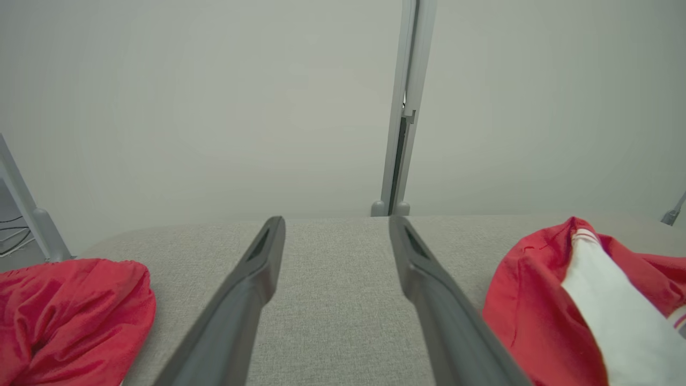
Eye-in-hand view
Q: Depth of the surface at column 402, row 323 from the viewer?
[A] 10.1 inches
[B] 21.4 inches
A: A
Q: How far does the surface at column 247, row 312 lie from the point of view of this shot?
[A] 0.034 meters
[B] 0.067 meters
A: B
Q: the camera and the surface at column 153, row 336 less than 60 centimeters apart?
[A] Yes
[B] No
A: A
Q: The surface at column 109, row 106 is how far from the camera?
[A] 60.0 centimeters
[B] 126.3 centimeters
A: A
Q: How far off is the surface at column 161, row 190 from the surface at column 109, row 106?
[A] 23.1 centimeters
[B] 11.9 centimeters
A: A
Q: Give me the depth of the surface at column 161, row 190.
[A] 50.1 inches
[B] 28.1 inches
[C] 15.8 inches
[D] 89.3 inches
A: B
